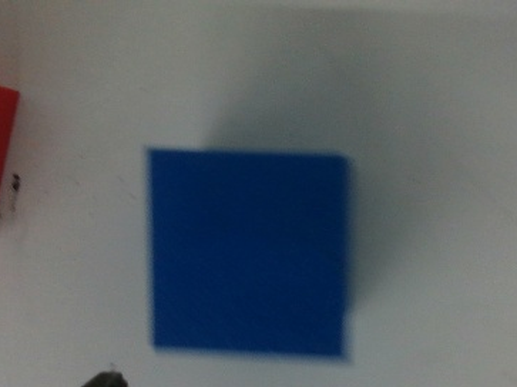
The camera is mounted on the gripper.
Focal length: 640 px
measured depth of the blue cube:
16 cm
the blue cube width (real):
5 cm
